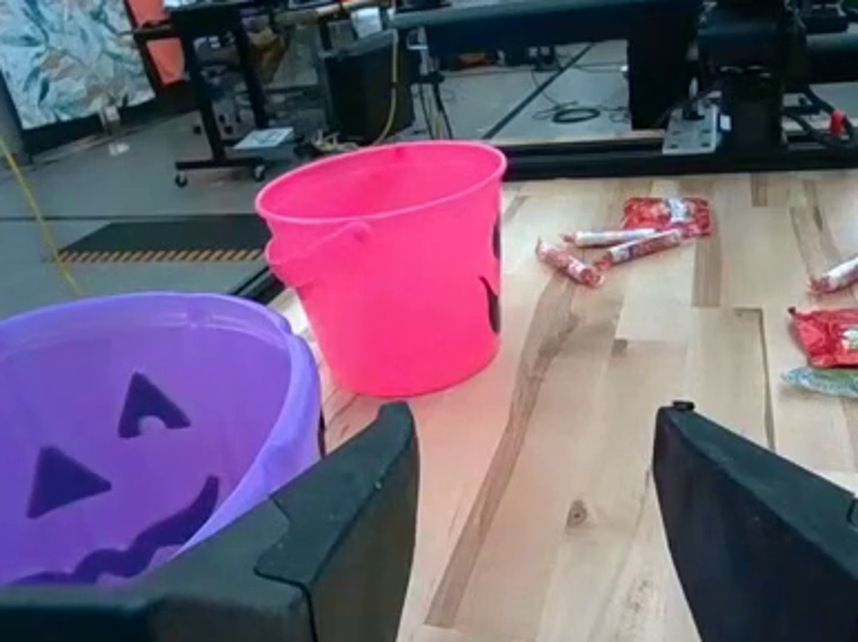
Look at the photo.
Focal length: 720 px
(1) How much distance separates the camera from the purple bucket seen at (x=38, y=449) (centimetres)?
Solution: 25.4 cm
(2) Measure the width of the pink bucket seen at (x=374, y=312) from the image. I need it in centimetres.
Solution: 12.5 cm
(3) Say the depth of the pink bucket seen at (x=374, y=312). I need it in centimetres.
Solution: 38.3 cm
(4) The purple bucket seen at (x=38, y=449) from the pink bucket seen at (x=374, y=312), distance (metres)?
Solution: 0.172 m
